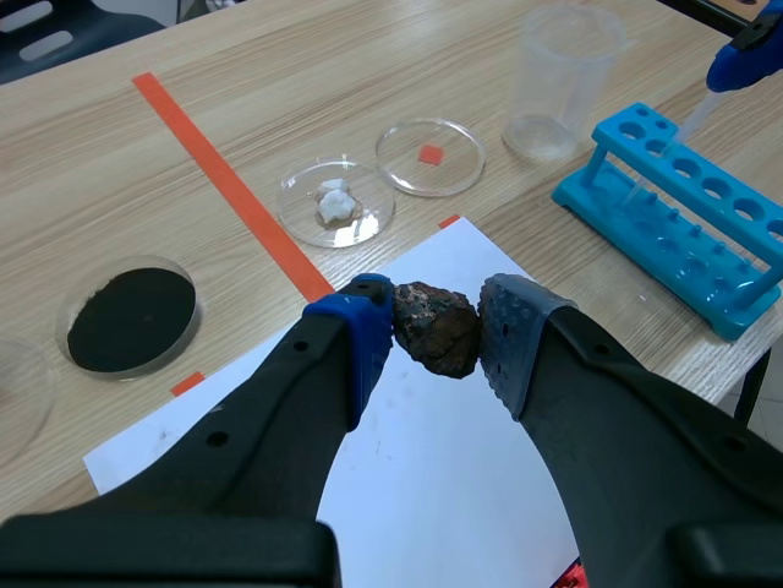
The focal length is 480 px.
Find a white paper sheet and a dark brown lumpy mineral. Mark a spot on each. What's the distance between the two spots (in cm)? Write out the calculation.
White paper sheet: pixel (441, 491), depth ≈ 26.5 cm
Dark brown lumpy mineral: pixel (439, 326), depth ≈ 13.6 cm
Offset across the image ≈ 9.9 cm
Depth offset = 26.5 − 13.6 = 12.9 cm
Total distance = √(offset across the image² + depth offset²) = √(9.9² + 12.9²) = 16.3 cm
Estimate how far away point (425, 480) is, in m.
0.27
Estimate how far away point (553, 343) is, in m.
0.10
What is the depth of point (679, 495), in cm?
7.2
